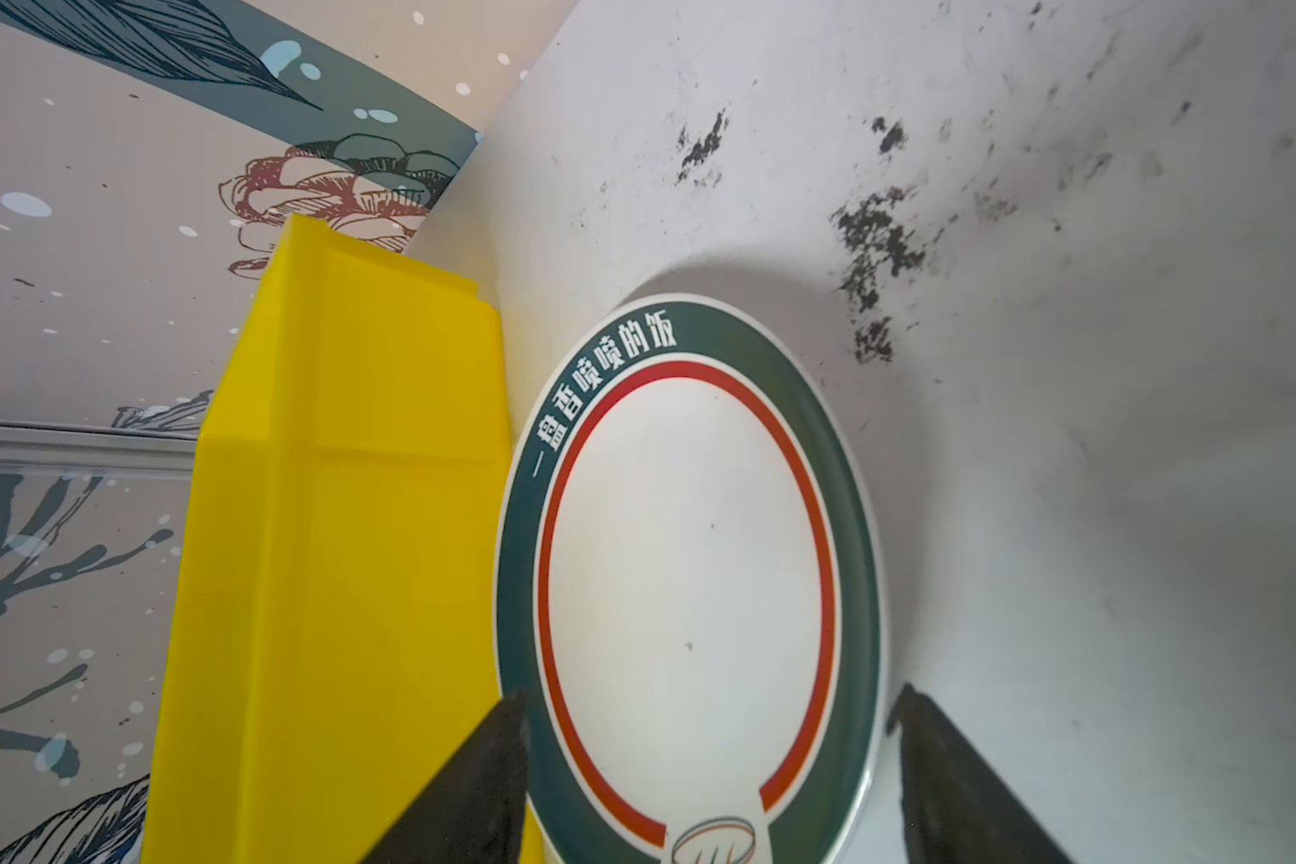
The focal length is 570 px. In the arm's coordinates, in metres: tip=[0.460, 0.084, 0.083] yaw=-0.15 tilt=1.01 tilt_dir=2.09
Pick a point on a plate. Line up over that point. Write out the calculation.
Plate: pixel (692, 619)
Going straight down, the gripper lands at: (866, 676)
Gap right in the picture ~ -0.071 m
Gap up in the picture ~ 0.006 m
Picture right, in the arm's axes = (cos(yaw), sin(yaw)) = (cos(-0.15), sin(-0.15)) = (0.989, -0.149)
Picture up, in the arm's axes = (-sin(yaw), cos(yaw)) = (0.149, 0.989)
Move = gap right * picture right + gap up * picture up = -0.071 * (0.989, -0.149) + 0.006 * (0.149, 0.989) = (-0.069, 0.017) m
Goal = tip + move = (0.460, 0.084) + (-0.069, 0.017) = (0.391, 0.101) m
Length of the move = sqrt((-0.069)**2 + 0.017**2) = 0.071 m
Lined up to begin with (within 0.02 m)? 0.071 >= 0.02, so no
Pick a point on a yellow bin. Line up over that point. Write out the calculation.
Yellow bin: pixel (332, 682)
Going straight down, the gripper lands at: (866, 676)
Gap right in the picture ~ -0.176 m
Gap up in the picture ~ -0.013 m
Picture right, in the arm's axes = (cos(yaw), sin(yaw)) = (cos(-0.15), sin(-0.15)) = (0.989, -0.149)
Picture up, in the arm's axes = (-sin(yaw), cos(yaw)) = (0.149, 0.989)
Move = gap right * picture right + gap up * picture up = -0.176 * (0.989, -0.149) + (-0.013) * (0.149, 0.989) = (-0.176, 0.013) m
Goal = tip + move = (0.460, 0.084) + (-0.176, 0.013) = (0.284, 0.097) m
Length of the move = sqrt((-0.176)**2 + 0.013**2) = 0.176 m
Lined up to begin with (within 0.02 m)? 0.176 >= 0.02, so no
